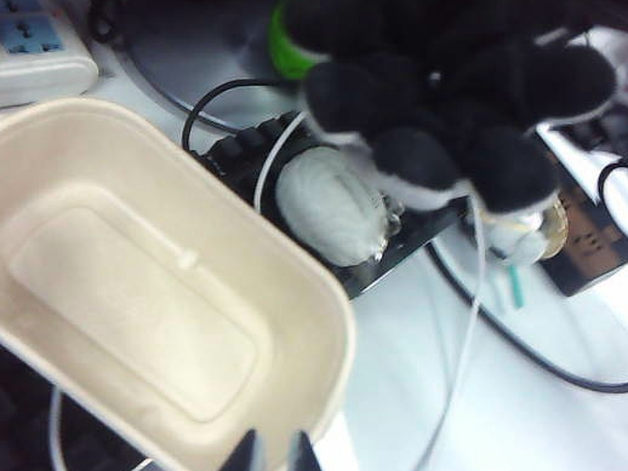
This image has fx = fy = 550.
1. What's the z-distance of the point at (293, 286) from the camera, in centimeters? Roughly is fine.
Approx. 28 cm
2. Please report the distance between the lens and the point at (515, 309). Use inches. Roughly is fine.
Approx. 17 in
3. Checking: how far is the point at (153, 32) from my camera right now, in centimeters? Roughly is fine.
Approx. 43 cm
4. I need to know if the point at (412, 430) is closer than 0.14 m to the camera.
No
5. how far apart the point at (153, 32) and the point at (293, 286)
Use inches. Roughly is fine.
Approx. 11 in
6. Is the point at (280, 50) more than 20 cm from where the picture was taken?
Yes
